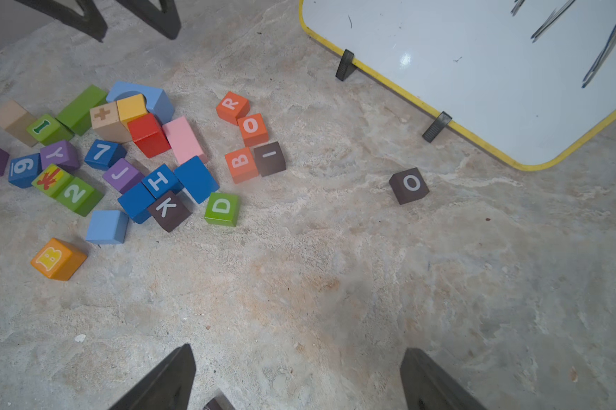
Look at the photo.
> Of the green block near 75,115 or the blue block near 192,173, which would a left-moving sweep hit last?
the green block
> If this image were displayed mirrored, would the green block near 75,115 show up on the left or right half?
right
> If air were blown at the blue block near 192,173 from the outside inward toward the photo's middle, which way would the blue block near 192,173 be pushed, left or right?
right
